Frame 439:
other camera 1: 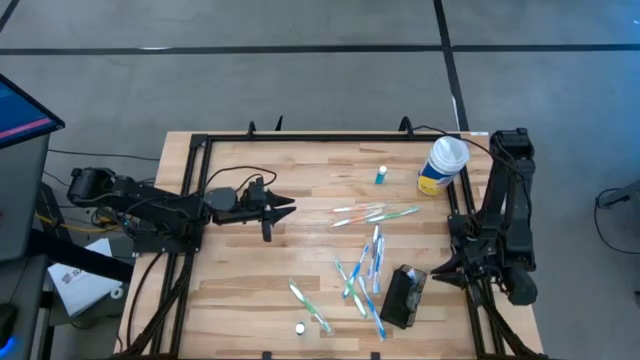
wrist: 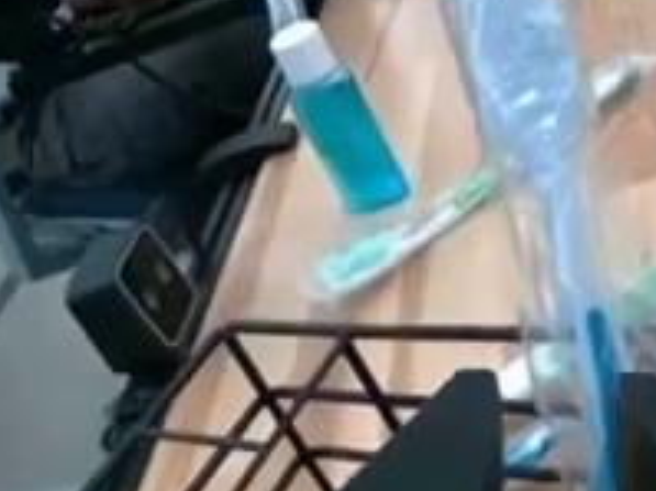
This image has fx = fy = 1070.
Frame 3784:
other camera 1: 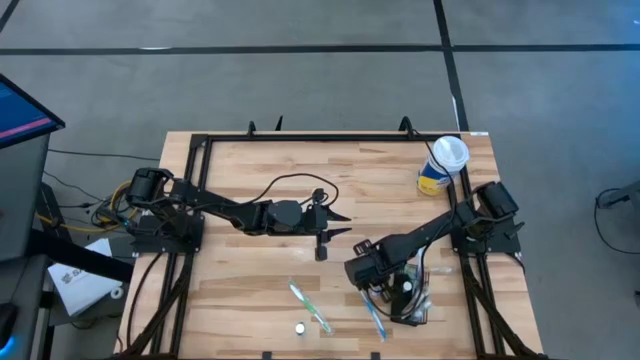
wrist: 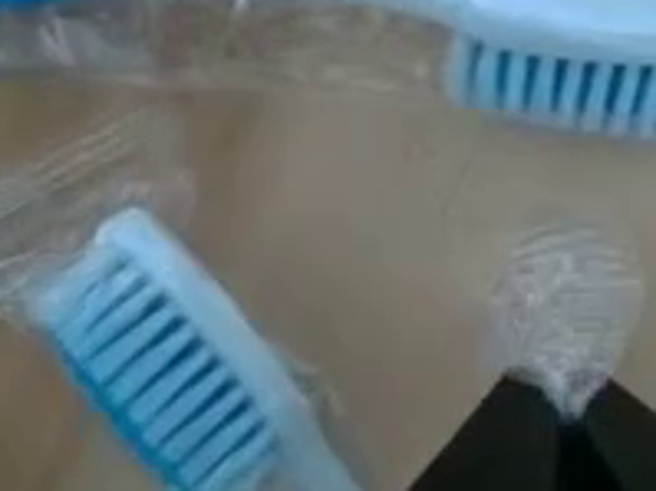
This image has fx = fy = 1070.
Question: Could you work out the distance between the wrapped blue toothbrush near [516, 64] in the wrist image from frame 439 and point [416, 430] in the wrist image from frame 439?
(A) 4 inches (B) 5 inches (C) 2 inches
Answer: (C)

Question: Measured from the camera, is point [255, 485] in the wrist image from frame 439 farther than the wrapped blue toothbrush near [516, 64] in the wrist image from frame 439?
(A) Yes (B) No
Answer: (A)

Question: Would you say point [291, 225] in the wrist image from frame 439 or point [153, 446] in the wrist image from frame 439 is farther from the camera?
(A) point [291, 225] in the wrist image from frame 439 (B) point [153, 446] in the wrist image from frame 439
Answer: (A)

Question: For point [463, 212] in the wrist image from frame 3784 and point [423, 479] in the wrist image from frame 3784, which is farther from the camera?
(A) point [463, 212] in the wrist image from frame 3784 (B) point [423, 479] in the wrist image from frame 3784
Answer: (A)

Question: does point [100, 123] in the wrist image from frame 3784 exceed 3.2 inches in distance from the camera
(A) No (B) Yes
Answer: (B)

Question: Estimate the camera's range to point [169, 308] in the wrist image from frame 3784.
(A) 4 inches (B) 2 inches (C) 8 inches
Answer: (A)

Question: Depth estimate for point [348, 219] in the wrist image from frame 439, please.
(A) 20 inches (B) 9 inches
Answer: (A)

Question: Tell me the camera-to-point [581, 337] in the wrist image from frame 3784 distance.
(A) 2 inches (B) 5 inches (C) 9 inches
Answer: (B)

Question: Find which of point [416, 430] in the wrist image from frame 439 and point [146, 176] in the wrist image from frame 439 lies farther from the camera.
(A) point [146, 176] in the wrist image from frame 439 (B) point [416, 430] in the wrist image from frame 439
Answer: (A)

